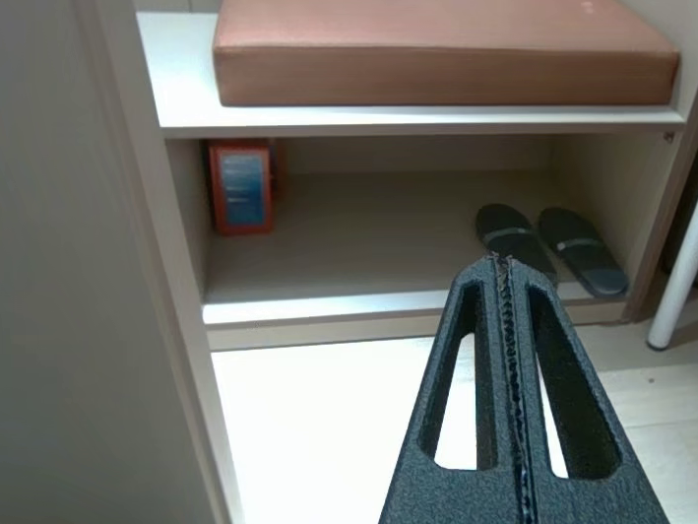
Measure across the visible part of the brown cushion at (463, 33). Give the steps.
Real size: about 69.3 cm
Edges: (216, 33), (660, 33)
Size in pixels = 660 - 216 = 444 px
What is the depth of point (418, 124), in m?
0.910
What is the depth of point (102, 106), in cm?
43.7
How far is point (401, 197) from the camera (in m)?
1.402
